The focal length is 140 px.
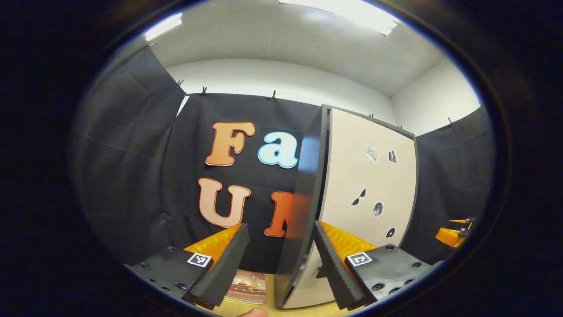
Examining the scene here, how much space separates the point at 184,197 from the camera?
67.0 centimetres

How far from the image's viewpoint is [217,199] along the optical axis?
668 millimetres

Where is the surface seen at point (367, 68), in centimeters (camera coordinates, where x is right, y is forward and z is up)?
(125.9, 130.2, 149.2)

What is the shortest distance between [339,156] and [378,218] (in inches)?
8.49

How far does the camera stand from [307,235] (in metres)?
0.26

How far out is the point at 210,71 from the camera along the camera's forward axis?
150.7 cm

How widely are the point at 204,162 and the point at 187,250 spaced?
0.74m

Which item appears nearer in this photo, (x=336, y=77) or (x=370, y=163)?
(x=370, y=163)

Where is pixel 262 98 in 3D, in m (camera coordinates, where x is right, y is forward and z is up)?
(-0.124, 0.886, 0.473)

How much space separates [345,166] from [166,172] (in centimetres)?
90.8

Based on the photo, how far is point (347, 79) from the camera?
162.9 cm

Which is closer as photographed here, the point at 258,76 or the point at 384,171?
the point at 384,171

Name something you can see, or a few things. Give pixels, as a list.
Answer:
- flat booklet [247,287]

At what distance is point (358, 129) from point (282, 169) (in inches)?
18.67

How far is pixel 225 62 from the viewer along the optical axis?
1.55 metres

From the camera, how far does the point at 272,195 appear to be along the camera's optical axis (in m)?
0.67

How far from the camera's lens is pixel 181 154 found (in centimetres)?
69.8

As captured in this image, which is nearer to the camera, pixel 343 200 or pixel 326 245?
pixel 326 245
